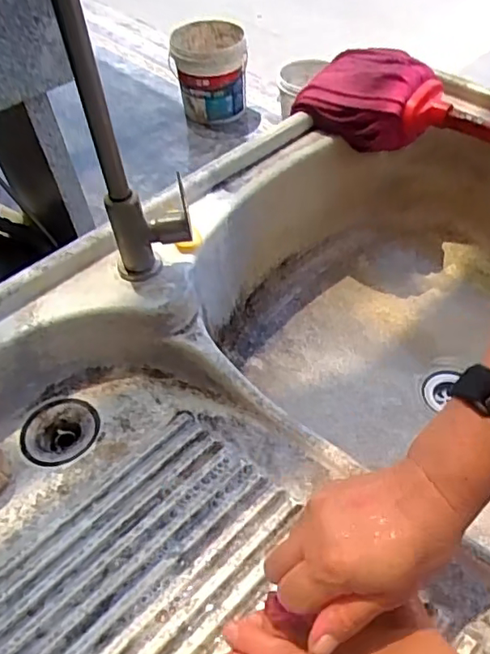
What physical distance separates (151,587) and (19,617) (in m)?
0.095

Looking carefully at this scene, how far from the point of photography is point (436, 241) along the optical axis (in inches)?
32.14

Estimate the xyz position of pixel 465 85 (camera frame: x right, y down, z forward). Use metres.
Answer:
(0.291, -0.316, 0.736)

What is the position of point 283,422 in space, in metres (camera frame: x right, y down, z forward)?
(0.035, 0.083, 0.482)

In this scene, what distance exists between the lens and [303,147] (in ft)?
2.231

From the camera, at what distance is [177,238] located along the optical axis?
52.0 centimetres

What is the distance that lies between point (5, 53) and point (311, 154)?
0.847 metres

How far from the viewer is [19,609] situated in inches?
15.85

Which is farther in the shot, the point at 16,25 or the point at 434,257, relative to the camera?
the point at 16,25

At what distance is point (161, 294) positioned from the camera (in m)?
0.524

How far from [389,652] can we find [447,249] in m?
0.609

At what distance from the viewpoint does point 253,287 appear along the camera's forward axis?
2.282 ft

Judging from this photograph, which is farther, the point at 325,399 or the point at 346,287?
the point at 346,287

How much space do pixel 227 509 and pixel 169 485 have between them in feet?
0.182

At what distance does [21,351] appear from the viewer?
20.03 inches

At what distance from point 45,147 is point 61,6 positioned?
110.9cm

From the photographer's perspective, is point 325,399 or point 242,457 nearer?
point 242,457

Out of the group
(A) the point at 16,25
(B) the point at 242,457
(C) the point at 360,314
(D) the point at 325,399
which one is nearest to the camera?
(B) the point at 242,457

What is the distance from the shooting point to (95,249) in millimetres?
554

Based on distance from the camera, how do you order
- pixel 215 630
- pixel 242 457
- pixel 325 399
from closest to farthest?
pixel 215 630, pixel 242 457, pixel 325 399

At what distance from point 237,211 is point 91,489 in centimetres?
31.6

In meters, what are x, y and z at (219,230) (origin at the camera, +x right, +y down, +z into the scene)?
(-0.025, -0.099, 0.590)

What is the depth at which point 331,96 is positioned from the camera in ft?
2.229
